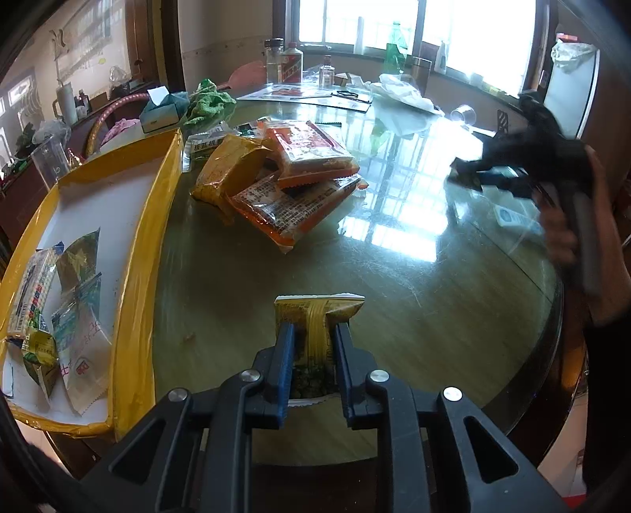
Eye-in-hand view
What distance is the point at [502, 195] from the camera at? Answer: It's roughly 31.2 centimetres from the lens.
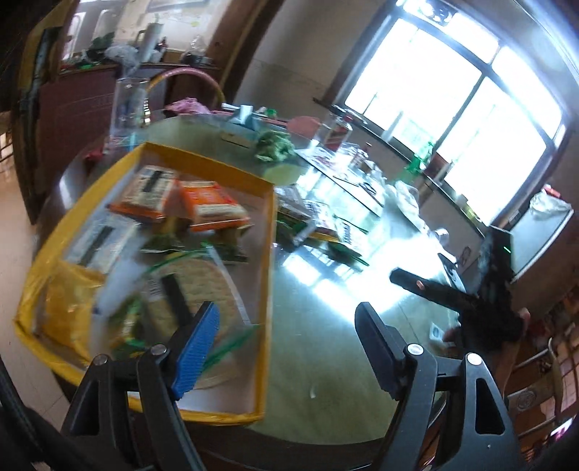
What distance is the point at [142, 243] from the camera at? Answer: It's roughly 20.8 centimetres from the lens.
